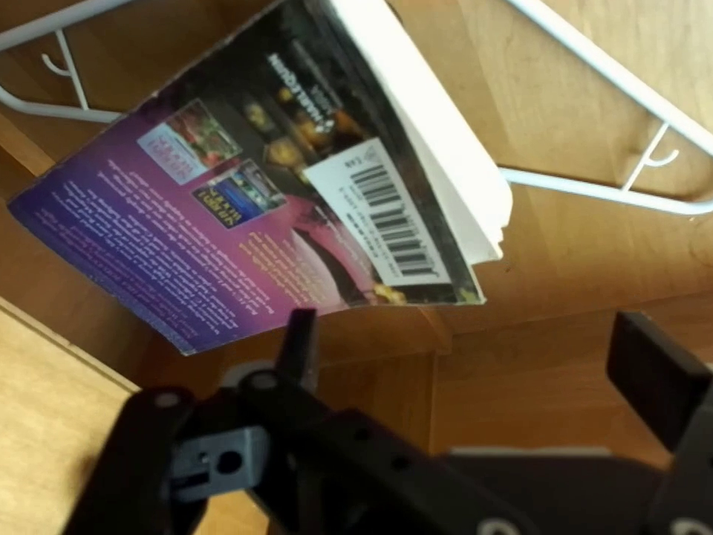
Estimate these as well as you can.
What's the depth of the book seen at <229, 230> in this frame? Approximately 19.7 centimetres
Camera-to-surface at <680, 28> range? Approximately 23.8 centimetres
Which is more close to camera, the surface at <417, 251> or the surface at <631, 199>? The surface at <417, 251>
